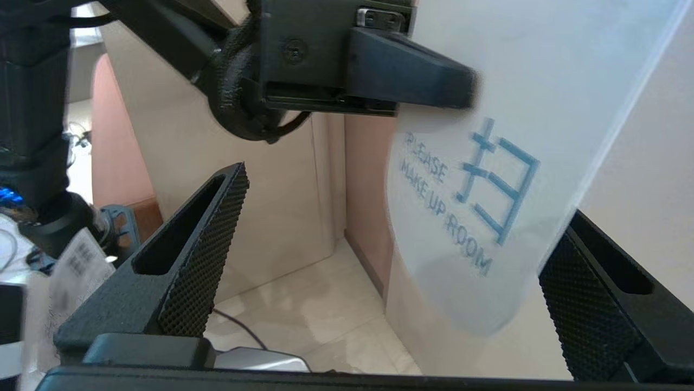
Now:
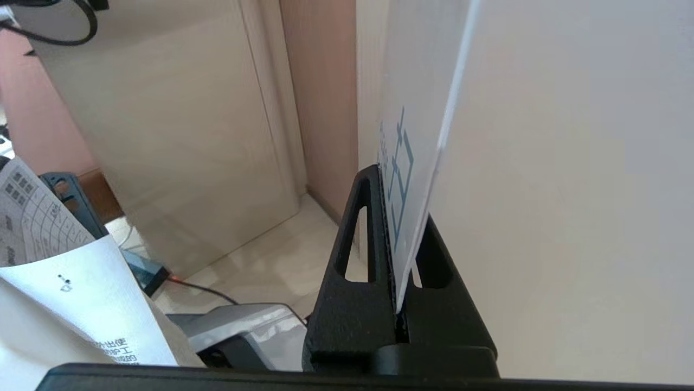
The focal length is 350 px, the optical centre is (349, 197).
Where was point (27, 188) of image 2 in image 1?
[88, 257]
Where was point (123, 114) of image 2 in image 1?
[185, 152]
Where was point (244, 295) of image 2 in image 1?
[266, 332]
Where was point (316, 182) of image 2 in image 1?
[353, 228]
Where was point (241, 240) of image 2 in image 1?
[272, 275]
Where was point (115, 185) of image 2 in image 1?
[166, 214]
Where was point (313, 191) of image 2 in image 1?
[350, 236]
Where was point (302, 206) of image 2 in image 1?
[336, 249]
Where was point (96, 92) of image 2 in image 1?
[166, 132]
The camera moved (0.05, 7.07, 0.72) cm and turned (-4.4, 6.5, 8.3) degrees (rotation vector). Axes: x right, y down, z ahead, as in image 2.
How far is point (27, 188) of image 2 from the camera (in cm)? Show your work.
Match in image 1: (88, 257)
Lens distortion: small
With the camera's turn undone = (88, 257) rotated by (4.4, -6.5, -8.3) degrees = (36, 277)
Disparity in y = 277 - 188 = 89 px
Pixels from centre = 277 - 197 = 80 px
Depth = (focal length · move down - pixels from centre · move ahead) / disparity = (350 · 7.07 - 80 · 0.72) / 89 = (2474.5 - 57.6) / 89 = 2416.9 / 89 = 27.2 cm
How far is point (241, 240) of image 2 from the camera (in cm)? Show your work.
Match in image 1: (272, 275)
Lens distortion: small
With the camera's turn undone = (272, 275) rotated by (4.4, -6.5, -8.3) degrees = (241, 262)
Disparity in y = 262 - 240 = 22 px
Pixels from centre = 262 - 197 = 65 px
Depth = (focal length · move down - pixels from centre · move ahead) / disparity = (350 · 7.07 - 65 · 0.72) / 22 = (2474.5 - 46.8) / 22 = 2427.7 / 22 = 110.3 cm
